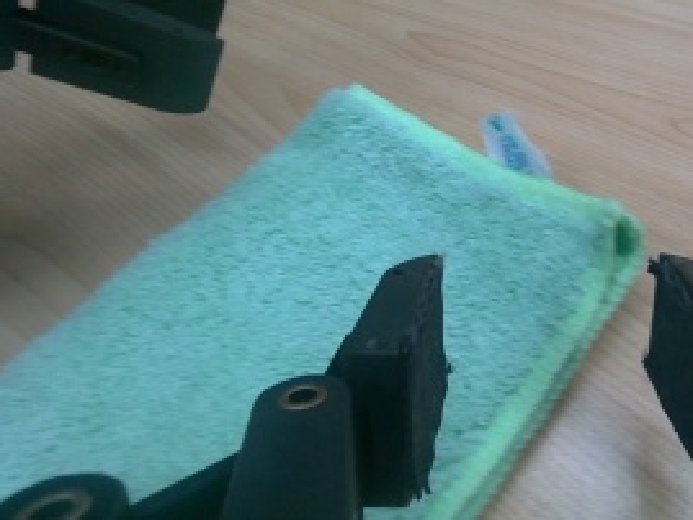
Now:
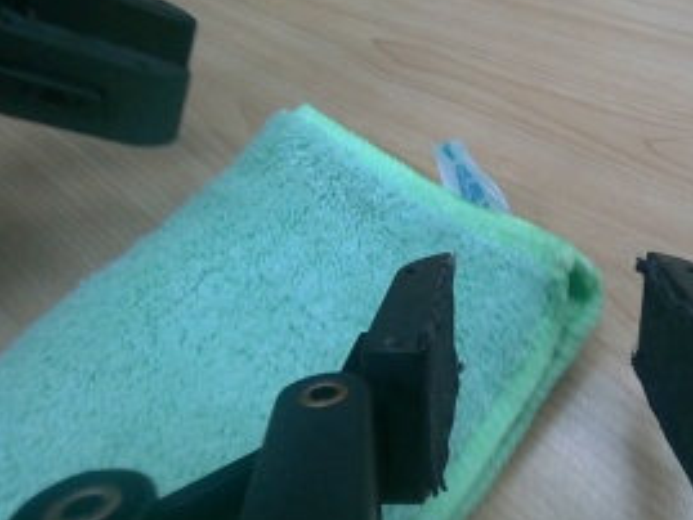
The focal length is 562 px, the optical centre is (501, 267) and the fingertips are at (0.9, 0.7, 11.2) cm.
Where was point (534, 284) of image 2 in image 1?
[581, 239]
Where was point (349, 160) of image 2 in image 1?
[400, 133]
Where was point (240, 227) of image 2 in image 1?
[299, 194]
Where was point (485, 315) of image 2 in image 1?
[535, 267]
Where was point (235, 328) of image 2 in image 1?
[298, 282]
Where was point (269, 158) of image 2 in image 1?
[323, 132]
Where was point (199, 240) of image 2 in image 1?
[260, 205]
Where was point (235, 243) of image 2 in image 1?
[294, 208]
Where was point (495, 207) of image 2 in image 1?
[540, 174]
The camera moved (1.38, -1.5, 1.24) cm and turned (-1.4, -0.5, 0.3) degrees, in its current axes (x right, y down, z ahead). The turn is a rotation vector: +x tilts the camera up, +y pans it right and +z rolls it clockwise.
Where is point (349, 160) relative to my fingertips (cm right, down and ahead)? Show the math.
In image 1: (400, 133)
Lens distortion: small
Corrected for the turn = (400, 133) rotated by (1.4, 0.5, -0.3) degrees = (404, 119)
Shift in x = 404 - 349 = 55 px
Pixels from centre = 404 - 501 = -97 px
Depth = (focal length * move right - pixels from centre * move ahead) / shift = (562 * 1.38 - (-97) * 1.24) / 55 = (775.56 - (-120.28)) / 55 = 895.84 / 55 = 16.3 cm
Right of the camera = (x - centre x) * depth / focal length = (349 - 501) * 16.3 / 562 = -4.4 cm
Down from the camera = (y - centre y) * depth / focal length = (160 - 267) * 16.3 / 562 = -3.1 cm
From the fingertips = (right, down, depth) - fingertips = (-4.4, -3.1, 16.3) - (0.9, 0.7, 11.2) = (-5.3, -3.8, 5.1) cm
If I closed now, would that point be between the fingertips? no
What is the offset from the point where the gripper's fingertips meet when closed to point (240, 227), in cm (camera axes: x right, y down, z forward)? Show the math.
In image 1: (299, 194)
Lens distortion: small
Corrected for the turn = (299, 194) rotated by (1.4, 0.5, -0.3) degrees = (303, 181)
Shift in x = 303 - 240 = 63 px
Pixels from centre = 303 - 501 = -198 px
Depth = (focal length * move right - pixels from centre * move ahead) / shift = (562 * 1.38 - (-198) * 1.24) / 63 = (775.56 - (-245.52)) / 63 = 1021.08 / 63 = 16.2 cm
Right of the camera = (x - centre x) * depth / focal length = (240 - 501) * 16.2 / 562 = -7.5 cm
Down from the camera = (y - centre y) * depth / focal length = (227 - 267) * 16.2 / 562 = -1.2 cm
From the fingertips = (right, down, depth) - fingertips = (-7.5, -1.2, 16.2) - (0.9, 0.7, 11.2) = (-8.4, -1.9, 5.0) cm
If I closed now, would that point be between the fingertips? no
